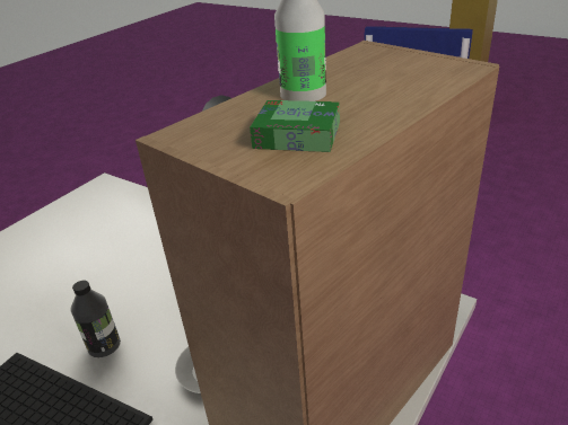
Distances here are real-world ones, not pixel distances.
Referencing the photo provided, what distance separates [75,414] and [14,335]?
305mm

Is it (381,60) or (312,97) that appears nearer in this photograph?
(312,97)

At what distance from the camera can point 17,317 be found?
1187 mm

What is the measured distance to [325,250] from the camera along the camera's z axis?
1.729 feet

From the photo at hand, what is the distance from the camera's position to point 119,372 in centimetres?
103.3

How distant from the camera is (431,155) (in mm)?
642

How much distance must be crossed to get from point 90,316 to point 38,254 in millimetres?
470

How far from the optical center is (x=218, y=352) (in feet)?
2.336

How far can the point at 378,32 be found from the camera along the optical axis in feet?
6.881

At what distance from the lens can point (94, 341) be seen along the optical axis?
3.417 feet

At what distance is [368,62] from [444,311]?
17.77 inches

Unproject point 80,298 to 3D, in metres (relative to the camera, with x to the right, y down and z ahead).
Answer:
(-0.387, 0.164, 1.003)

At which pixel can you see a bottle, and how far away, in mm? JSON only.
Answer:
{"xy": [300, 41], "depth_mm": 606}

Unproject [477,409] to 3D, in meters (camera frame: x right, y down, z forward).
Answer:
(0.597, 0.610, 1.576)

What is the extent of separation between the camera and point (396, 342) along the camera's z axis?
77.7cm

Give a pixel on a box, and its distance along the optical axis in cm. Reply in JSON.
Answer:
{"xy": [296, 125], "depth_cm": 53.2}

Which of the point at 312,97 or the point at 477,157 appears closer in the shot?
the point at 312,97

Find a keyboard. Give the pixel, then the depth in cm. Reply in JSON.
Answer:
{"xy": [58, 415], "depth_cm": 94.1}

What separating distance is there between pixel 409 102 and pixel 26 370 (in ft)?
2.934
